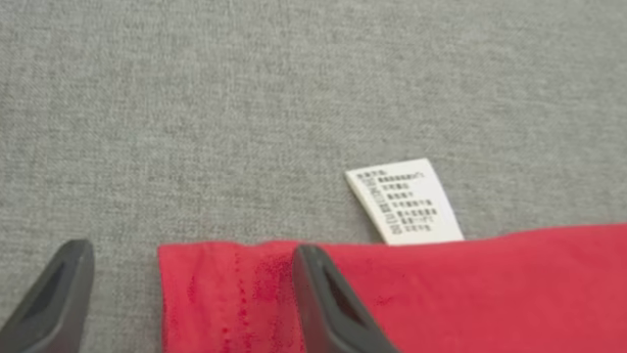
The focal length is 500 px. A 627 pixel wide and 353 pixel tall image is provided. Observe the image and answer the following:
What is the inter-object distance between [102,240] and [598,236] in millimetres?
138

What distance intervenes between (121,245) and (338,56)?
94mm

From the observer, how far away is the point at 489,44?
0.640 feet

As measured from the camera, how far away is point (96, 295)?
0.351 ft

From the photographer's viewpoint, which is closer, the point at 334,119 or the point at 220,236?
the point at 220,236

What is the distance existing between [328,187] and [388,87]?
1.75 inches

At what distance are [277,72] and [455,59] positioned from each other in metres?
0.062

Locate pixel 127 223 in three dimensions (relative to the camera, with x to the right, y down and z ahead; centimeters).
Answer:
(-4.6, 1.1, 11.8)

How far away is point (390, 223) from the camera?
0.142 meters

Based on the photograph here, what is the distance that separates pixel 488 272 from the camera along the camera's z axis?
0.144m

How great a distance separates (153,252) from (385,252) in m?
0.059

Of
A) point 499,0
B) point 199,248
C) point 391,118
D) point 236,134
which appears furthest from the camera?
point 499,0

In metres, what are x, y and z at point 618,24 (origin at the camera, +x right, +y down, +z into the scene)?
(0.112, -0.056, 0.227)

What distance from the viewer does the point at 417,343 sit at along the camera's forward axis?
0.129 m

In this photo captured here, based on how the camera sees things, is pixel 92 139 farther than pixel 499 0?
No

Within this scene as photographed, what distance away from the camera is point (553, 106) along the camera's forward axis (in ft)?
0.614

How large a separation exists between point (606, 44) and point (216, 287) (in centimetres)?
17.5

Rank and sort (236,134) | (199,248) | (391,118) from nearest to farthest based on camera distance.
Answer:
1. (199,248)
2. (236,134)
3. (391,118)

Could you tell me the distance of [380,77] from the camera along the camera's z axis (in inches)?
6.73

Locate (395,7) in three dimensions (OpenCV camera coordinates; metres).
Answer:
(0.027, -0.058, 0.192)

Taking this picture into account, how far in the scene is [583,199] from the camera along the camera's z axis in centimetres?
16.9

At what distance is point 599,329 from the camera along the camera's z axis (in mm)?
148

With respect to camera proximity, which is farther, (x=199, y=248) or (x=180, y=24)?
(x=180, y=24)
